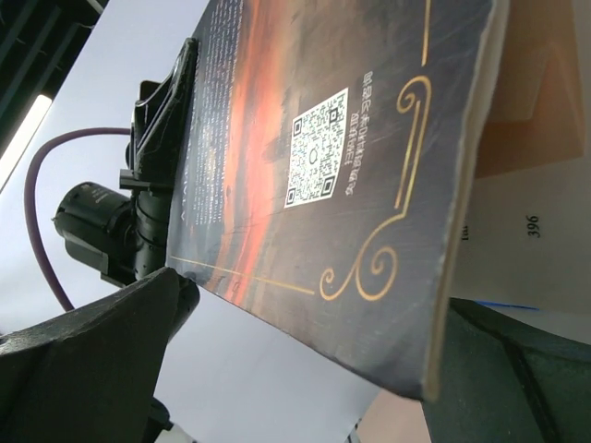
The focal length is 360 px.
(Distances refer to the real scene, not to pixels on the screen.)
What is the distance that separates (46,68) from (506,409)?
2.616 metres

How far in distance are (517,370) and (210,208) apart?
11.5 centimetres

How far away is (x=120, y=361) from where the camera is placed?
9.7 cm

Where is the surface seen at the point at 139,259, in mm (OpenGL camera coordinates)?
(-128, -29, -297)

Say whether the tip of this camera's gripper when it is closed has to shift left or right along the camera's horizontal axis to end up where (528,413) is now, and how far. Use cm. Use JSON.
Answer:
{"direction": "right", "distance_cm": 4.7}

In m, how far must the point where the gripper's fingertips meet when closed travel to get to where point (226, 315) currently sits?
0.658

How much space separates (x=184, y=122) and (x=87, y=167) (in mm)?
684

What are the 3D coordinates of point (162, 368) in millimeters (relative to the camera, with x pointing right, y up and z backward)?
(-286, -310, -772)

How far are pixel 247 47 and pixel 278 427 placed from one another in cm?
82.0

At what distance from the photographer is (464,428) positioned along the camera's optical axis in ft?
0.300

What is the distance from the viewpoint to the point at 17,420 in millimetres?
62

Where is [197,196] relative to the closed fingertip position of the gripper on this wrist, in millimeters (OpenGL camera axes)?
(-41, 33, -17)

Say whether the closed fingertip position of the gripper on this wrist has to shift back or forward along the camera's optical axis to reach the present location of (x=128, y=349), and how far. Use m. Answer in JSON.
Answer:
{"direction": "back", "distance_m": 0.047}

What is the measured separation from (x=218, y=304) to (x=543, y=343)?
2.432 feet

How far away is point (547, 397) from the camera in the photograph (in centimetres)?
6.2

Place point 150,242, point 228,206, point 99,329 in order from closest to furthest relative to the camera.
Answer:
point 99,329 < point 228,206 < point 150,242

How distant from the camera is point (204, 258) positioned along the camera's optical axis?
0.148 m

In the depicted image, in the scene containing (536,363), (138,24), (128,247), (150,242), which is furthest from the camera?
(138,24)

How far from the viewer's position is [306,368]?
2.531ft

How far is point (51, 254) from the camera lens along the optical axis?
77.9 centimetres

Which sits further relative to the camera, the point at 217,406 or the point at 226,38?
the point at 217,406

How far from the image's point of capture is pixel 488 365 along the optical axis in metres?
0.080

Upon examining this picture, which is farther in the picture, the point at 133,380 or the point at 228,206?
the point at 228,206

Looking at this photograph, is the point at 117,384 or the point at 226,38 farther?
the point at 226,38

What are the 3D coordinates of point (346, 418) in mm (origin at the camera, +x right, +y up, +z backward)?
(111, -418, -774)

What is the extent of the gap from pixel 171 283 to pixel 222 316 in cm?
66.1

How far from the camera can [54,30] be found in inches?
79.78
